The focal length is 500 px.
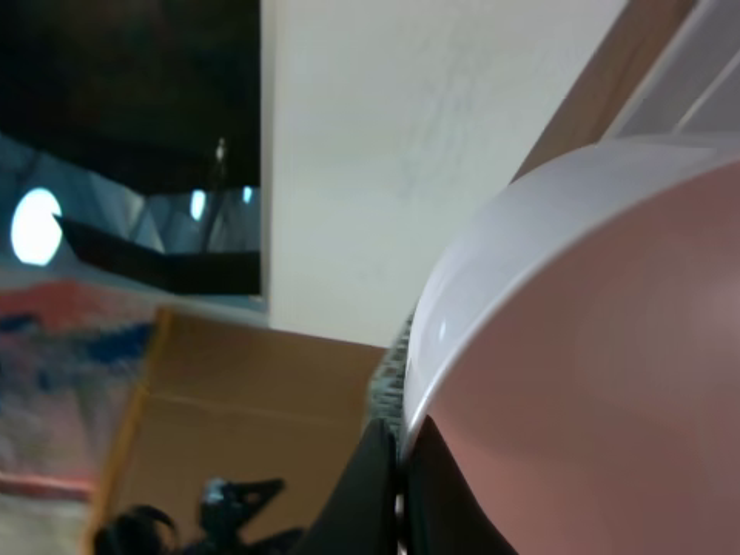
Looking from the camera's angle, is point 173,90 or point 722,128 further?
point 173,90

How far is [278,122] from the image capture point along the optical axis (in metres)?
0.69

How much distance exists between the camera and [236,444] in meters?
1.17

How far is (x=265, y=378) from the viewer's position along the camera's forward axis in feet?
4.12

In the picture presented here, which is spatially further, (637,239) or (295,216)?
(295,216)

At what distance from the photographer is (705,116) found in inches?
10.44

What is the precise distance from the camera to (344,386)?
4.204 ft

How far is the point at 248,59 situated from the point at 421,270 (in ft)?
1.64

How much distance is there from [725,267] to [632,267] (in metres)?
0.02

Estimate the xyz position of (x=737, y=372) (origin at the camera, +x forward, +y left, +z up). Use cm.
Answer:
(13.6, -10.4, -2.7)

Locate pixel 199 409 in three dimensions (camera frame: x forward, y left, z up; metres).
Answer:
(1.194, 0.399, -0.310)

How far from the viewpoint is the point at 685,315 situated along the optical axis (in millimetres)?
135

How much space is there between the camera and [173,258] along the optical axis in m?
1.09

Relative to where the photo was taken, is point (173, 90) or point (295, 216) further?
point (295, 216)

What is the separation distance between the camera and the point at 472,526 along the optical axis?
57 mm

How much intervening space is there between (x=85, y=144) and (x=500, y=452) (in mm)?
876

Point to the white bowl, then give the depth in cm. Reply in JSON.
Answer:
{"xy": [674, 339], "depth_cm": 13.9}

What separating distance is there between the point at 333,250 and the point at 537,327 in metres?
0.83
